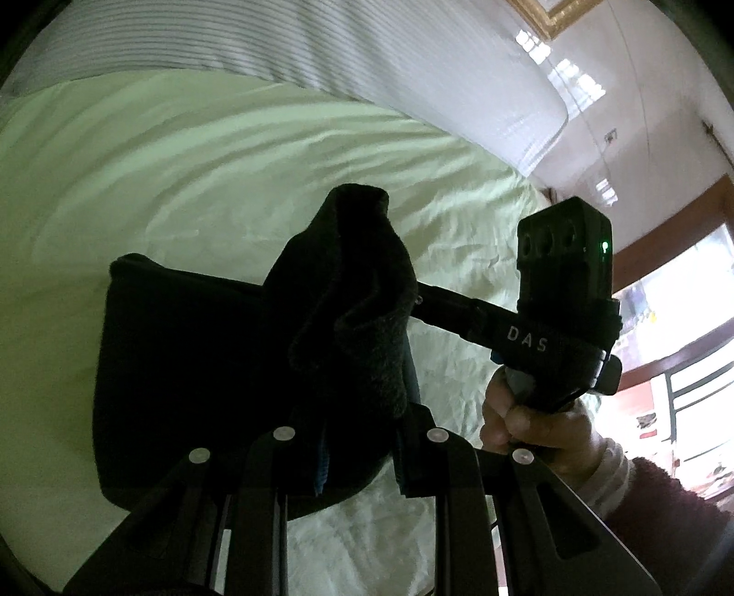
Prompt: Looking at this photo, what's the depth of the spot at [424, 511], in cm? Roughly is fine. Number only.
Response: 22

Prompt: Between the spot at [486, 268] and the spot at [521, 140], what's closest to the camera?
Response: spot at [486, 268]

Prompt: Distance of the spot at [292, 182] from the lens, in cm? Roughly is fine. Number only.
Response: 30

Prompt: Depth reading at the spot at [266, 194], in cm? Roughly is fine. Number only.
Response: 28

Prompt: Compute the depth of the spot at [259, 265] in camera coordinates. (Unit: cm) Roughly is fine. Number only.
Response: 25

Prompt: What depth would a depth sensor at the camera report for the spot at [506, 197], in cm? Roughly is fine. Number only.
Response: 55

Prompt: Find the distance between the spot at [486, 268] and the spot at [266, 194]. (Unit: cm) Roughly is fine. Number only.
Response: 33

